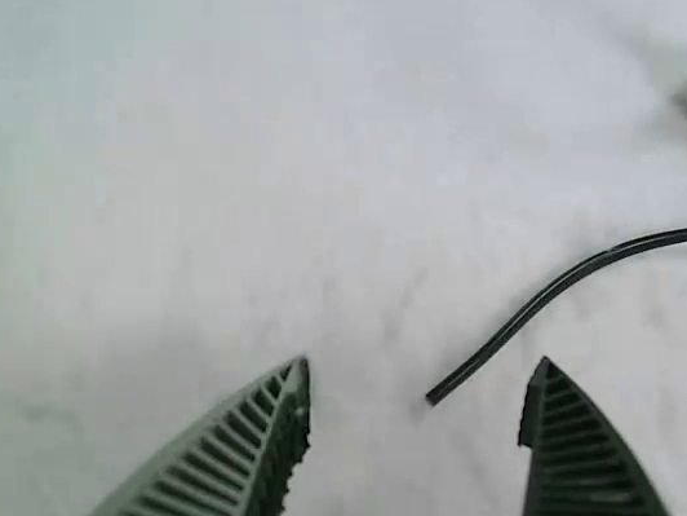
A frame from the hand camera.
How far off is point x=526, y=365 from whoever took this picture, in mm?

About 166 millimetres.

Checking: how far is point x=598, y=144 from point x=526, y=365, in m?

Somewhere around 0.076 metres.

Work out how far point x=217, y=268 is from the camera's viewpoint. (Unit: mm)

Roughly 165 millimetres from the viewpoint.

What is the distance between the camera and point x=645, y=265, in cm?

Maybe 17.9 centimetres.

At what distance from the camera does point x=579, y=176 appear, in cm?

I'd say 18.5 centimetres.

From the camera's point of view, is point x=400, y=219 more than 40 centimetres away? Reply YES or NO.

NO

